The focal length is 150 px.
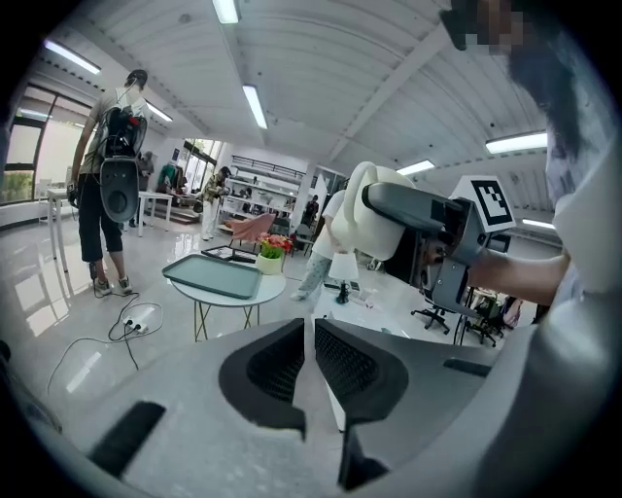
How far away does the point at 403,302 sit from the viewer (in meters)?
2.479

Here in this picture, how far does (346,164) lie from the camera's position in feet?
12.985

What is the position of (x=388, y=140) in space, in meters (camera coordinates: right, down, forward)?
(1.475, -2.063, 2.244)

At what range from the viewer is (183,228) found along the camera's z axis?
292.3cm

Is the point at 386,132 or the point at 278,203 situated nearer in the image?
the point at 386,132

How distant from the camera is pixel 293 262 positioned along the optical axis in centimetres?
305.1

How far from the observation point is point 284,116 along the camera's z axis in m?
2.334

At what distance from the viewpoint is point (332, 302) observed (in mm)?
1045

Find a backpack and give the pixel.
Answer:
(112, 174)

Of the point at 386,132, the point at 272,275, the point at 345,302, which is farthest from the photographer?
the point at 386,132

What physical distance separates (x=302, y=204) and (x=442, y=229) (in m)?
4.014

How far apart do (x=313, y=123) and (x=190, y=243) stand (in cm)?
332.1

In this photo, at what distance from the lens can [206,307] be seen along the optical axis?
110.1cm

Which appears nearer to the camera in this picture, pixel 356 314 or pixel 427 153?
pixel 356 314

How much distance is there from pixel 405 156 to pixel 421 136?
2.521 feet

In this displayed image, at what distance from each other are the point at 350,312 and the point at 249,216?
11.960ft

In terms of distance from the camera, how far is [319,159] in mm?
3835

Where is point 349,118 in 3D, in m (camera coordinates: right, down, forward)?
(0.662, -2.253, 2.003)
